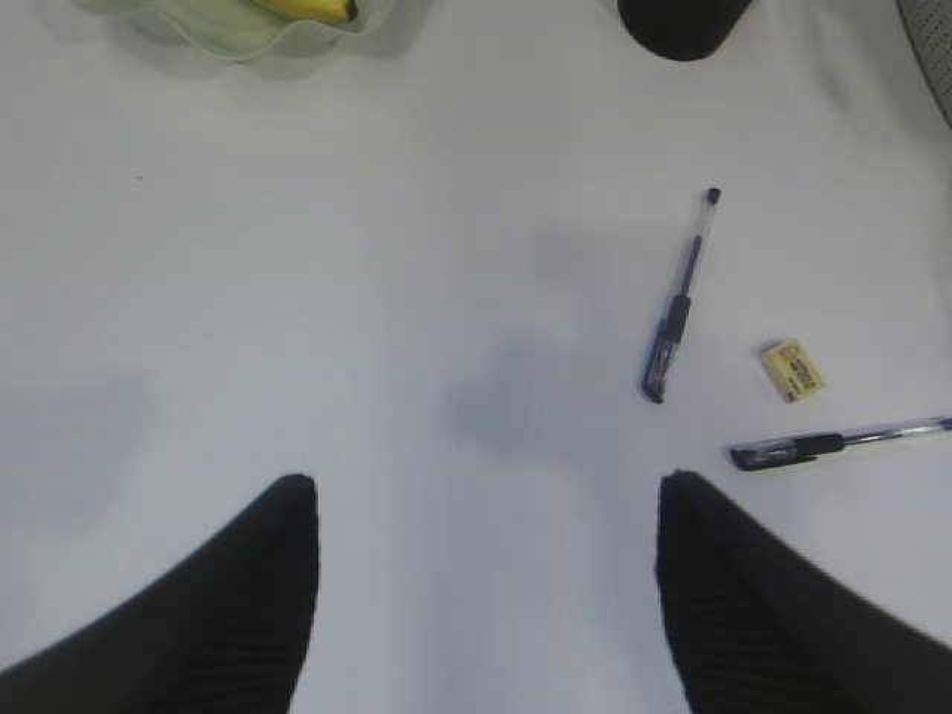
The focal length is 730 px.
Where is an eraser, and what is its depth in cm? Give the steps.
Pixel: (792, 371)
Edge pixels: (774, 343), (807, 395)
Size in the image = √((807 - 774)² + (395 - 343)²) = 62 px
Real size ≈ 3.4 cm
Distance from the camera = focal length · real size / size in the image = 730 · 3.4 / 62 = 40.0 cm
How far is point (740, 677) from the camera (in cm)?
8.8
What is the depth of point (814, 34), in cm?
53.4
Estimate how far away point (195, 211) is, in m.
0.391
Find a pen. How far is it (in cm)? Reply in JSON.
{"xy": [670, 335], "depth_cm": 41.6}
